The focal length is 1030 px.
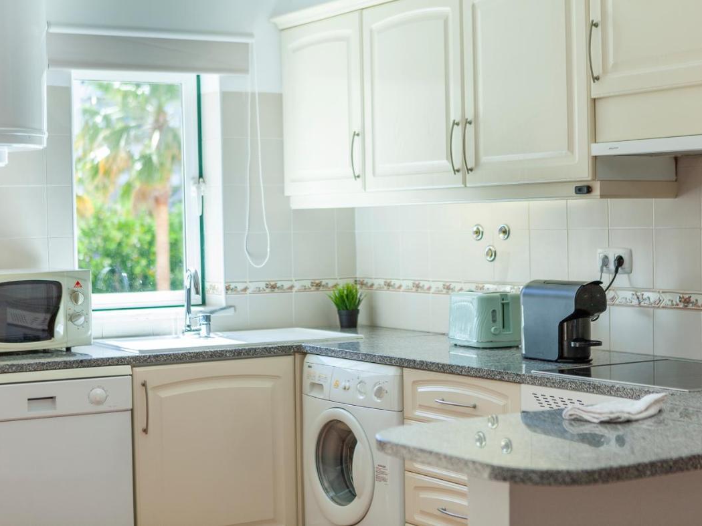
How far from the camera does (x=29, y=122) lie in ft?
11.2

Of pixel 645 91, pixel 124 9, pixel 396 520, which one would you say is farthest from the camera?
pixel 124 9

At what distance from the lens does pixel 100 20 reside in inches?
157

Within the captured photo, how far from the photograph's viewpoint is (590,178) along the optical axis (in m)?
2.96

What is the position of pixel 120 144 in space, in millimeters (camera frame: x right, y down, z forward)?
(-931, -482, 4169)

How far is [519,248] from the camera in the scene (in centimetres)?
368

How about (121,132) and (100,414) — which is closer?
(100,414)

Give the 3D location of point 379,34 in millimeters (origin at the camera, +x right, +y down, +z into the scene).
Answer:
(105, -837, 3767)

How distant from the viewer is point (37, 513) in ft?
11.0

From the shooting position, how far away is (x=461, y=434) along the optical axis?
6.19ft

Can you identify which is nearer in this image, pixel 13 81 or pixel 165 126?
pixel 13 81

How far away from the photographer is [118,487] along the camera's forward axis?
3471mm

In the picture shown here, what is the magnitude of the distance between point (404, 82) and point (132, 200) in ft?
4.17

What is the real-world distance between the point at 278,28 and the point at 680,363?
2.21 m

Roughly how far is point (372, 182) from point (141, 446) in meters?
1.26

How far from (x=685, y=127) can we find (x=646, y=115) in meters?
0.14

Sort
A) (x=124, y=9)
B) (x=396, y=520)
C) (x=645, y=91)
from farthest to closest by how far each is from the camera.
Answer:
(x=124, y=9) > (x=396, y=520) > (x=645, y=91)

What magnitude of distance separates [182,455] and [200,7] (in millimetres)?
1802

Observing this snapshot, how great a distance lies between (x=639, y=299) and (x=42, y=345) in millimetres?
1989

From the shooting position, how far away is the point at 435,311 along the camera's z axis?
4.09 metres

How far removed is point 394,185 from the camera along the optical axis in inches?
147

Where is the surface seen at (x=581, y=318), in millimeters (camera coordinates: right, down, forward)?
(688, 166, 3077)

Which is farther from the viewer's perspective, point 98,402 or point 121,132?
point 121,132
